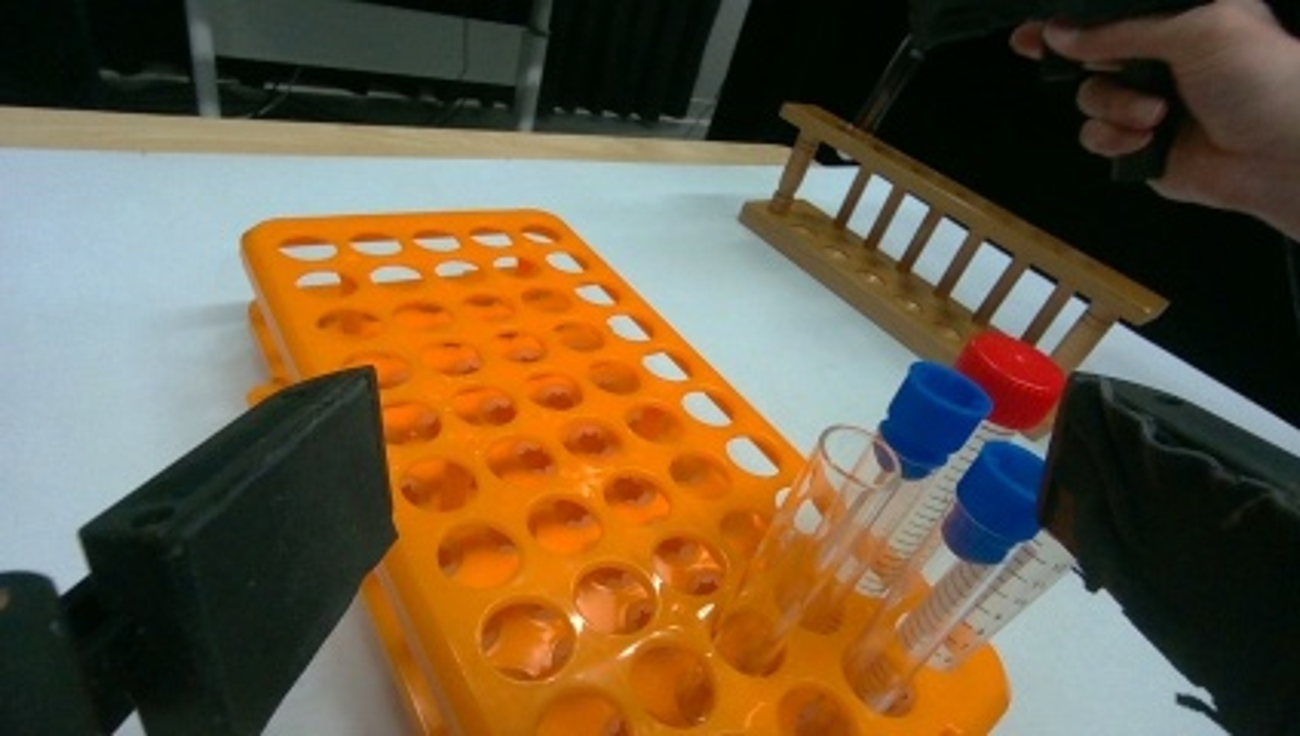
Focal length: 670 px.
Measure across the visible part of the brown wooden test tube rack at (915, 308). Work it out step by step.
Real size: about 8.9 cm
Edge pixels: (900, 338), (979, 196)
Size in the image = sqrt((979 - 900)^2 + (338 - 196)^2) = 162 px
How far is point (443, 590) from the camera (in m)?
0.138
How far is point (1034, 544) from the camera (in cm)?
13.5
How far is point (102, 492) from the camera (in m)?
0.186
